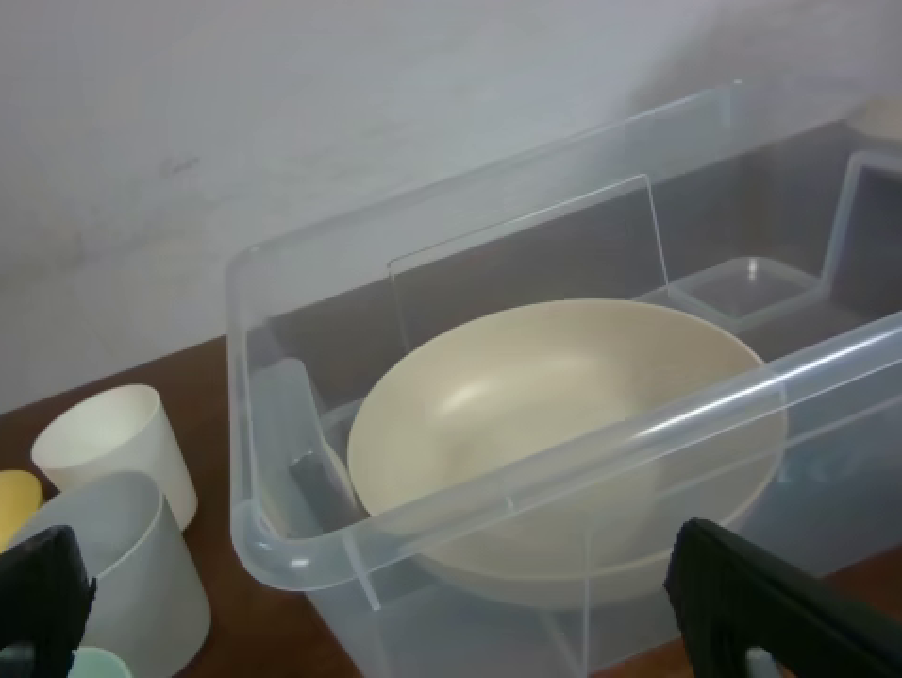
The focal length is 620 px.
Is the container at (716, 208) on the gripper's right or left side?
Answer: Right.
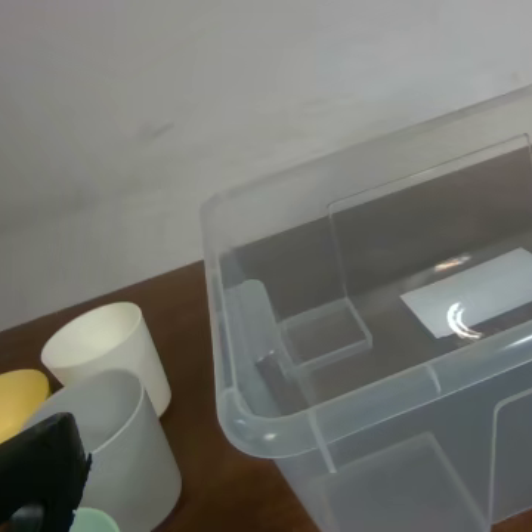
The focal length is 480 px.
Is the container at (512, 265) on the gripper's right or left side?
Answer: Right.
